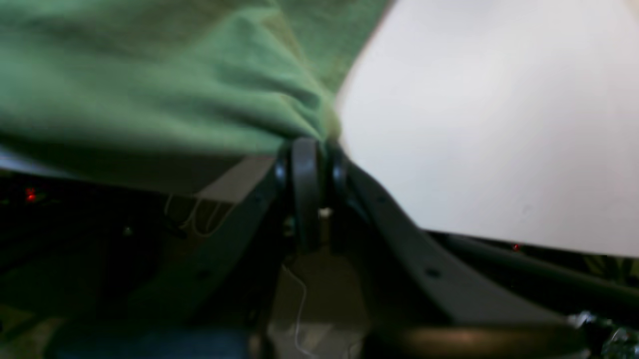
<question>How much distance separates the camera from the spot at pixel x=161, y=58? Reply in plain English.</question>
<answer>14.0cm.</answer>
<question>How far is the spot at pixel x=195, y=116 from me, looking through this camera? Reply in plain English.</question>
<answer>It's about 14.0cm away.</answer>
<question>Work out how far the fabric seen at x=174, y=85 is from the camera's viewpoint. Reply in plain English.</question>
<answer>The depth is 13.9cm.</answer>
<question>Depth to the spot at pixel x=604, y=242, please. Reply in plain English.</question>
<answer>Maybe 27.9cm.</answer>
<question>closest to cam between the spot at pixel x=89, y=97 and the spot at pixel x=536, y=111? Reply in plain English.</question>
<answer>The spot at pixel x=89, y=97 sits closer.</answer>
